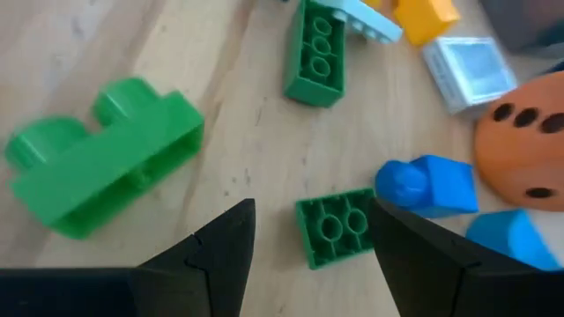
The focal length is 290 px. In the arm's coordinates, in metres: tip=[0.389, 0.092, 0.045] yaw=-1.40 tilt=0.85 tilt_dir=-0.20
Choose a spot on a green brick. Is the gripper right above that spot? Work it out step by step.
Green brick: at (333, 214)
Going straight down, the gripper lands at: (270, 229)
Error right in the picture ~ 0.027 m
Error up in the picture ~ 0.006 m
Picture right, in the arm's axes = (cos(yaw), sin(yaw)) = (cos(-1.40), sin(-1.40)) = (0.170, -0.985)
Picture up, in the arm's axes = (-sin(yaw), cos(yaw)) = (0.985, 0.170)
Move = error right * picture right + error up * picture up = 0.027 * (0.170, -0.985) + 0.006 * (0.985, 0.170) = (0.011, -0.026) m
New position = tip + move = (0.389, 0.092) + (0.011, -0.026) = (0.400, 0.066) m
Distance to move = sqrt(0.011**2 + (-0.026)**2) = 0.028 m
Lined up (within 0.02 m)? 0.028 >= 0.02, so no
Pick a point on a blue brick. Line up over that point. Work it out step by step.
Blue brick: at (427, 184)
Going straight down, the gripper lands at: (270, 229)
Error right in the picture ~ 0.087 m
Error up in the picture ~ 0.027 m
Picture right, in the arm's axes = (cos(yaw), sin(yaw)) = (cos(-1.40), sin(-1.40)) = (0.170, -0.985)
Picture up, in the arm's axes = (-sin(yaw), cos(yaw)) = (0.985, 0.170)
Move = error right * picture right + error up * picture up = 0.087 * (0.170, -0.985) + 0.027 * (0.985, 0.170) = (0.041, -0.081) m
New position = tip + move = (0.389, 0.092) + (0.041, -0.081) = (0.430, 0.011) m
Distance to move = sqrt(0.041**2 + (-0.081)**2) = 0.091 m
Lined up before the move (within 0.02 m)? 0.091 >= 0.02, so no
